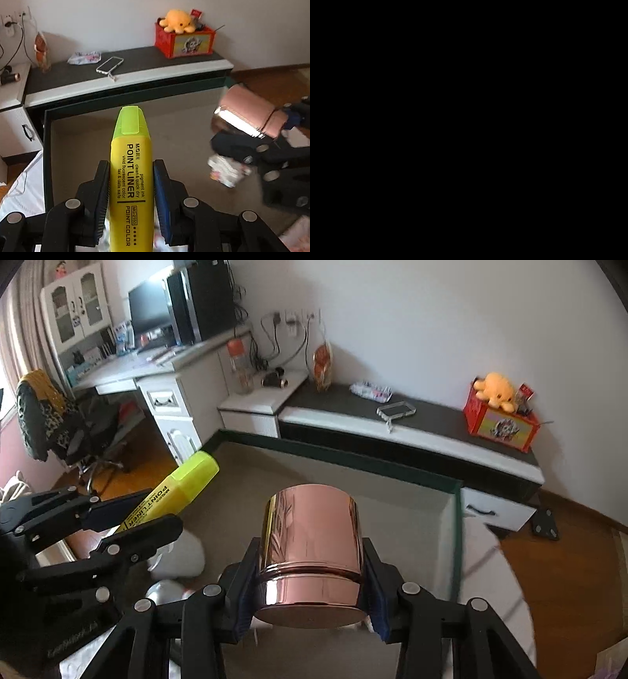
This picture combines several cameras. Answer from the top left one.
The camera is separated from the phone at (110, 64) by 39 inches.
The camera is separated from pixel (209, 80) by 12 inches.
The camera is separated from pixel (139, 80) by 36 inches.
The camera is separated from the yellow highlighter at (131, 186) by 4 inches.
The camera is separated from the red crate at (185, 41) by 41 inches.
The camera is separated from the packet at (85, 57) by 40 inches.
